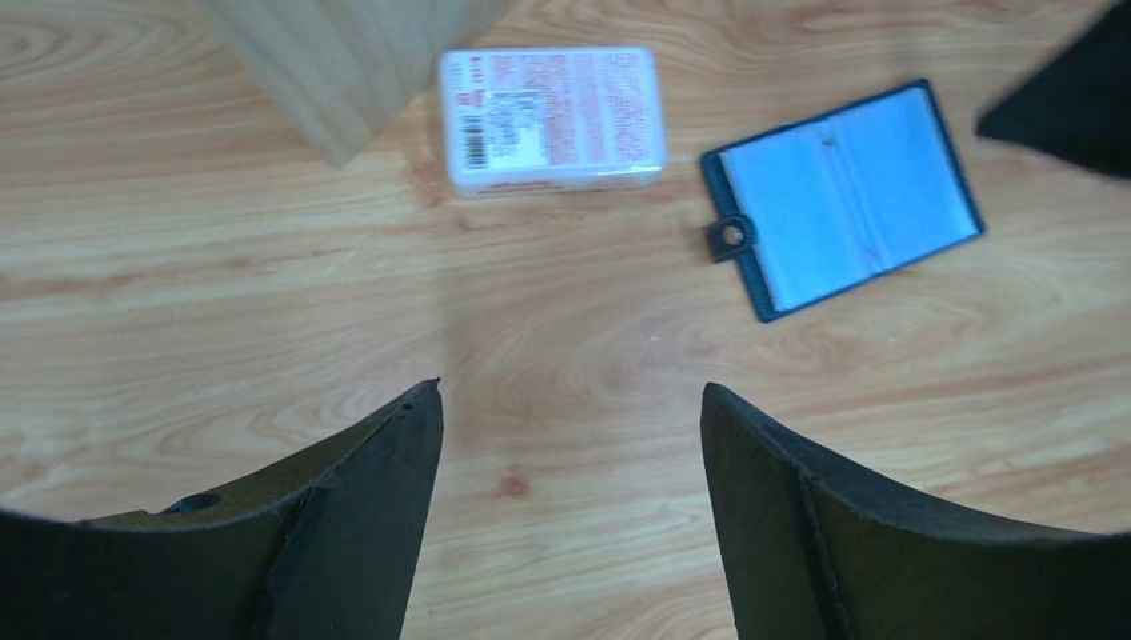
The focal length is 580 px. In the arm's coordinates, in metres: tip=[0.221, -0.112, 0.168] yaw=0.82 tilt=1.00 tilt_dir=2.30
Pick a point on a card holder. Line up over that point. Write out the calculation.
Card holder: pixel (842, 186)
Spot straight below the gripper: (528, 387)
Error right in the image ~ 0.179 m
Error up in the image ~ 0.119 m
Image right, in the arm's axes = (cos(yaw), sin(yaw)) = (cos(0.82), sin(0.82)) = (0.682, 0.731)
Image up, in the arm's axes = (-sin(yaw), cos(yaw)) = (-0.731, 0.682)
Move = error right * image right + error up * image up = 0.179 * (0.682, 0.731) + 0.119 * (-0.731, 0.682) = (0.035, 0.212) m
Target = tip + move = (0.221, -0.112) + (0.035, 0.212) = (0.256, 0.100) m
Distance to move = sqrt(0.035**2 + 0.212**2) = 0.215 m
Lined up before moving (within 0.02 m)? 0.215 >= 0.02, so no
